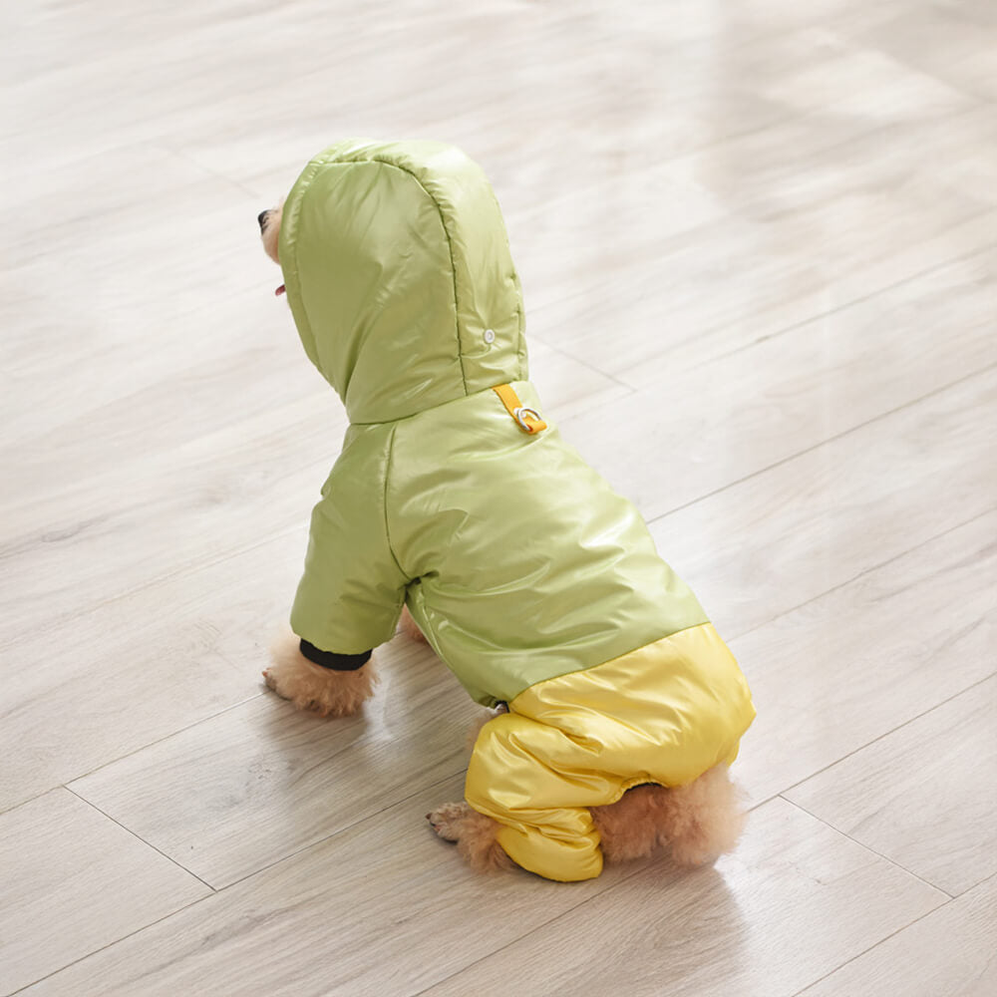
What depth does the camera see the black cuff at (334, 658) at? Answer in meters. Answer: 1.378 m from the camera.
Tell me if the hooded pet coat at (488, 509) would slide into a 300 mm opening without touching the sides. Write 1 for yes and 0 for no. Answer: 1
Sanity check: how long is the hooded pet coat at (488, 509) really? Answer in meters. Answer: It comes to about 0.420 m.
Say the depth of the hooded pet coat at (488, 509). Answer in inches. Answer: Close to 50.8 in.
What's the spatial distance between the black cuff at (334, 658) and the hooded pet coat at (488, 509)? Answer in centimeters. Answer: They're about 15.3 cm apart.
